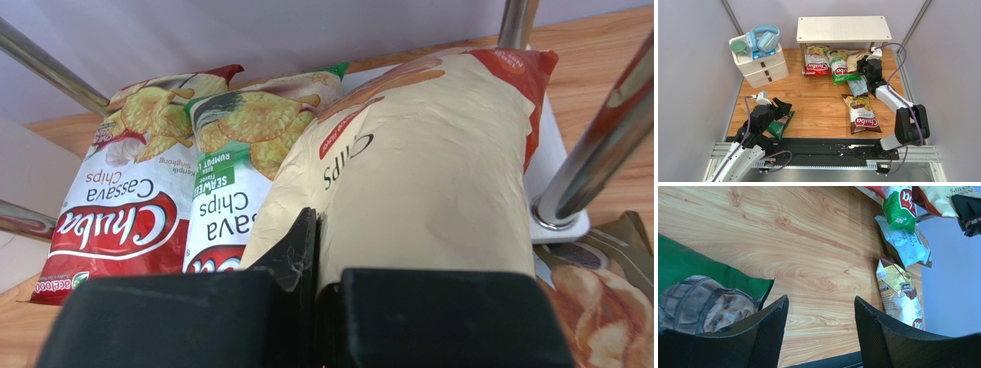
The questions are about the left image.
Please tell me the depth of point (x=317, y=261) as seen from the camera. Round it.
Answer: 9cm
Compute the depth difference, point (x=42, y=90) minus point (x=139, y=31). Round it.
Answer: 13cm
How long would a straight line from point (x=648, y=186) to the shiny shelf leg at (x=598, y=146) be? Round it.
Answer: 20cm
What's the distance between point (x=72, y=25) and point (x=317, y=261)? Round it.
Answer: 54cm
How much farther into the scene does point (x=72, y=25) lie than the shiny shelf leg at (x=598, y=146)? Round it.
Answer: 28cm
